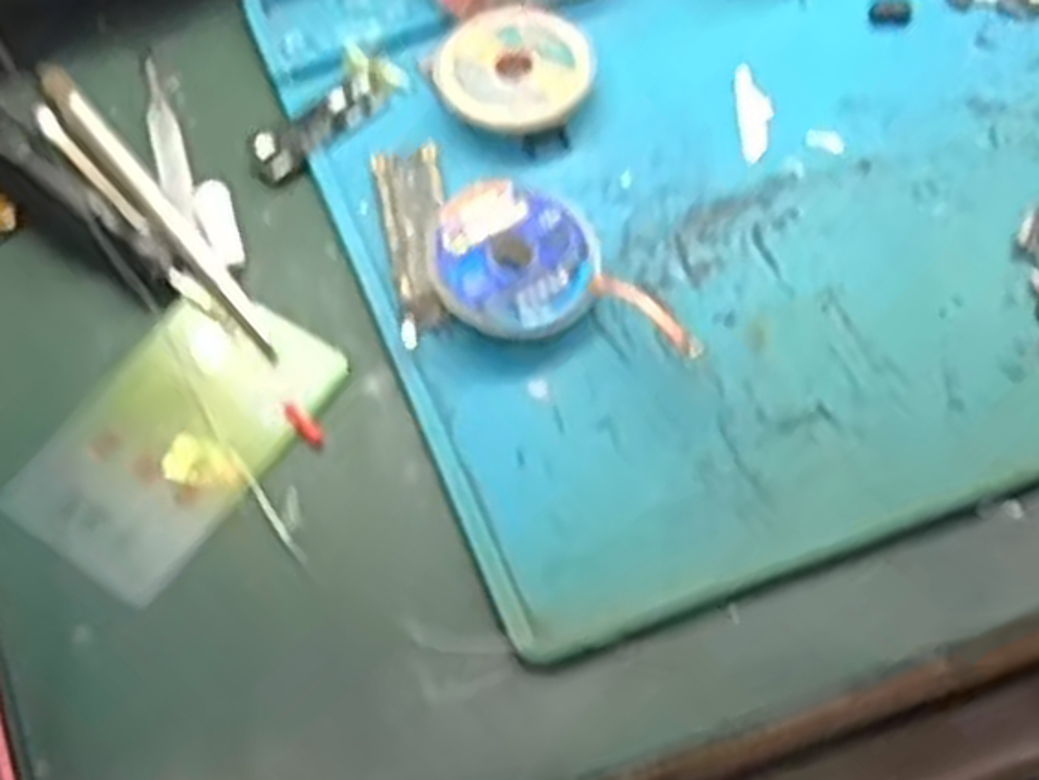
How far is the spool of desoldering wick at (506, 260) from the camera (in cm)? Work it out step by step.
Edge pixels: (429, 260), (601, 260)
True size ≈ 4.6 cm
Apparent size = 601 − 429 = 172 px
Focal length ≈ 1360 px
Distance = focal length × true size / apparent size = 1360 × 4.6 / 172 = 36.4 cm
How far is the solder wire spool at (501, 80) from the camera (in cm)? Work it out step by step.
Edge pixels: (426, 69), (597, 69)
True size ≈ 5.0 cm
Apparent size = 597 − 426 = 171 px
Distance = focal length × true size / apparent size = 1360 × 5.0 / 171 = 39.8 cm
